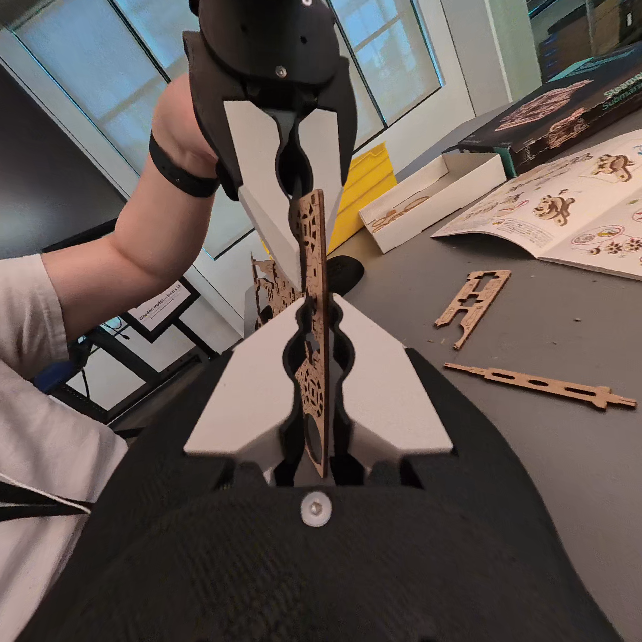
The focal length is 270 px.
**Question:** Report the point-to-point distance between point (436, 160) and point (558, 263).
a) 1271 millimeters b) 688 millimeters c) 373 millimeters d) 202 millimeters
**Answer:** c) 373 millimeters

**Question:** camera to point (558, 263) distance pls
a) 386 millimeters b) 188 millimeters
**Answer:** b) 188 millimeters

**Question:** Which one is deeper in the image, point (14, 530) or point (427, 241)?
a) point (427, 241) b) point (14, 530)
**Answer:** a) point (427, 241)

